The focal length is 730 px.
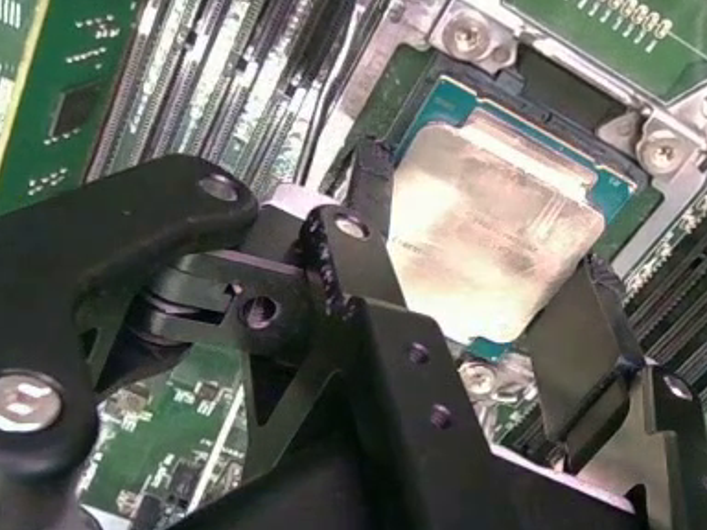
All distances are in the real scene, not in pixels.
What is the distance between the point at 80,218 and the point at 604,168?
99 millimetres

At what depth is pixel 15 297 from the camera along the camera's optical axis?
2.86 inches

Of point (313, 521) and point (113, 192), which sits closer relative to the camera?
point (313, 521)

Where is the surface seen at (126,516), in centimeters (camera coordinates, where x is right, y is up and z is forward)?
(-6.9, -7.6, 22.7)

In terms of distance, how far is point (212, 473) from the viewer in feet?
0.698

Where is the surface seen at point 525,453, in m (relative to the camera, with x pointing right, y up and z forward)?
(0.047, -0.052, 0.197)

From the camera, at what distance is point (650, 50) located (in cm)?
13.6

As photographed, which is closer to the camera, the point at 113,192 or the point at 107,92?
the point at 113,192

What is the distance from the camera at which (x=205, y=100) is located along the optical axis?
0.492 ft

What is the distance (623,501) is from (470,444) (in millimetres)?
29

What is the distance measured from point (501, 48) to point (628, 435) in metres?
0.075

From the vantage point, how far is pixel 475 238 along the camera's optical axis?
0.475 feet

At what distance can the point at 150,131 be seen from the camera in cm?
15.4

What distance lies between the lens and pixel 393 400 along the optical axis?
76 millimetres

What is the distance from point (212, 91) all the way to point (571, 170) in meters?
0.073

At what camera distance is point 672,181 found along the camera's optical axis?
14.5cm

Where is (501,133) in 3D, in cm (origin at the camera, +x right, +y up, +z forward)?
(2.8, 2.5, 13.7)

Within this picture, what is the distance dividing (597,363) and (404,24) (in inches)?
2.85

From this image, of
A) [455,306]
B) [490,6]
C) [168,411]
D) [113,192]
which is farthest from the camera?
[168,411]

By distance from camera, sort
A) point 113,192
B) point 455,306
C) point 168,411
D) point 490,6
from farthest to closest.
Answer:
point 168,411 > point 455,306 > point 490,6 > point 113,192

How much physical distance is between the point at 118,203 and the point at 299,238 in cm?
3.0

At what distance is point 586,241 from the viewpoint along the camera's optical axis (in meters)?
0.143
